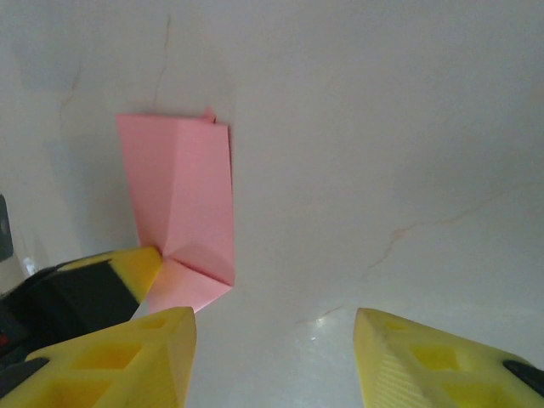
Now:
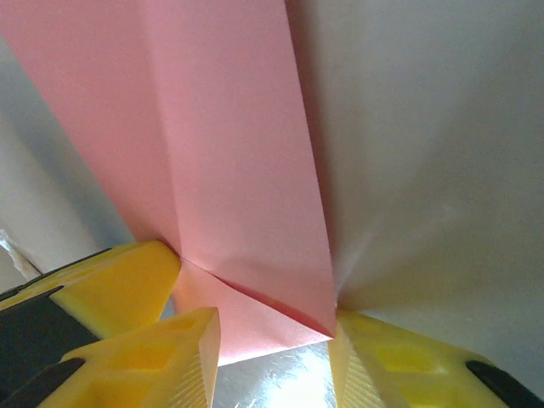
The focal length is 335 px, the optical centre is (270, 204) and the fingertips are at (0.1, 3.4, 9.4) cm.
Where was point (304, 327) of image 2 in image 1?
[222, 284]
